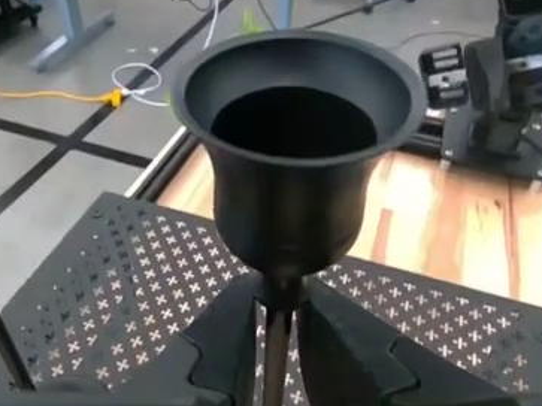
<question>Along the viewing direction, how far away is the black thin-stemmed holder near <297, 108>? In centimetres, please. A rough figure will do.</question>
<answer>9</answer>
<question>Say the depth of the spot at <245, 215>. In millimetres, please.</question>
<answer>78</answer>
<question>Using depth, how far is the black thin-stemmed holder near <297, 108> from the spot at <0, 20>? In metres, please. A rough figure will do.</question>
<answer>3.04</answer>
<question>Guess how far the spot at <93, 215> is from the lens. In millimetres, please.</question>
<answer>340</answer>
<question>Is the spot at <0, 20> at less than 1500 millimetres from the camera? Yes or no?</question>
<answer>no</answer>
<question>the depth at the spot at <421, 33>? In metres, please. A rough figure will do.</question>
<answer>3.01</answer>
